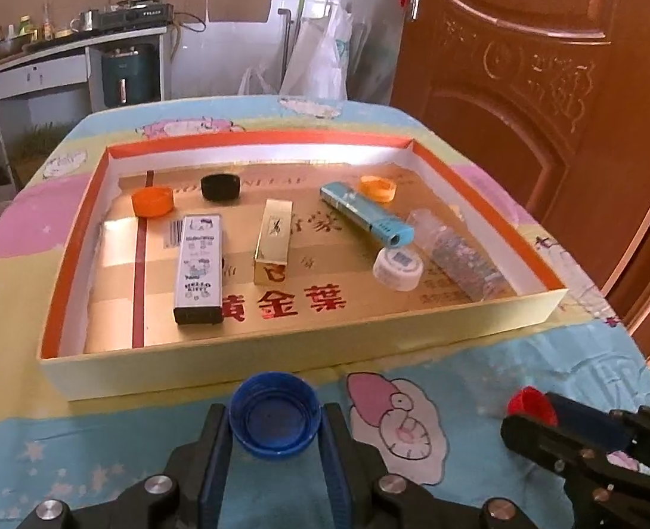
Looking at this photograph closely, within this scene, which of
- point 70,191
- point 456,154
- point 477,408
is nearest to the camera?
point 477,408

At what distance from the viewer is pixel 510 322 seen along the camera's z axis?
0.204 metres

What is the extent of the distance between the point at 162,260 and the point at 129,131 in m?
0.293

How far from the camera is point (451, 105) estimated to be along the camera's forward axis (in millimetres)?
823

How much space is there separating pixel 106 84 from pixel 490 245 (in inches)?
67.62

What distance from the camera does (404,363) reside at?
0.585 feet

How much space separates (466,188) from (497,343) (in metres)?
0.152

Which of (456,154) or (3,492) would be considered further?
(456,154)

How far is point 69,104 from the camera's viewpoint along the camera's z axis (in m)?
1.407

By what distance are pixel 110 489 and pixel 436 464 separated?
0.138 metres

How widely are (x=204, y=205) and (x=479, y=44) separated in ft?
2.536

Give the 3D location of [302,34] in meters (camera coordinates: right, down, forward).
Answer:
(-0.066, -1.065, 1.444)

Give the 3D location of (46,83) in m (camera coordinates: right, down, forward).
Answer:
(-1.138, -0.853, 1.097)

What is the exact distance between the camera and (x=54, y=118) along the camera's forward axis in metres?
1.416

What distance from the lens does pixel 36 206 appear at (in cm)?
24.2

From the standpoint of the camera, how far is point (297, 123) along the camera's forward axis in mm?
453

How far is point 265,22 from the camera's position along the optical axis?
5.567 feet

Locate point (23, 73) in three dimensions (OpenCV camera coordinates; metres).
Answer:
(-1.218, -0.904, 1.009)

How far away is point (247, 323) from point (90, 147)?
13.12 inches

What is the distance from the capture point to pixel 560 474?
0.358 ft

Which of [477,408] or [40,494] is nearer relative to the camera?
[40,494]

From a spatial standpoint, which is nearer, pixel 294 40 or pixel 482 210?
pixel 482 210

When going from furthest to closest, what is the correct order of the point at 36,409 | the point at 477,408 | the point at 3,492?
the point at 477,408, the point at 36,409, the point at 3,492
